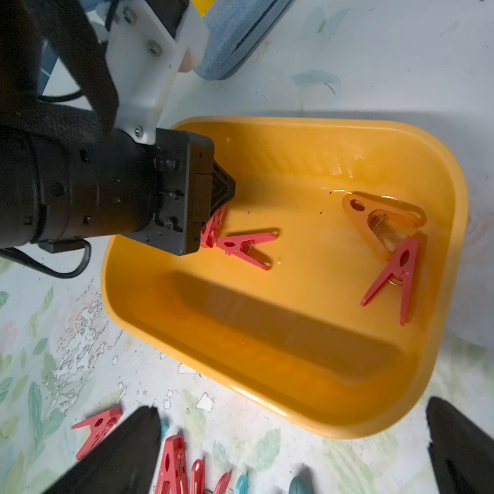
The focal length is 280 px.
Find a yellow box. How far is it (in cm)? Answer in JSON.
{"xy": [314, 350], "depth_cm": 21.3}
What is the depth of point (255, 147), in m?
0.23
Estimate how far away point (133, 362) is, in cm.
27.8
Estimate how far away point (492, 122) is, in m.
0.21
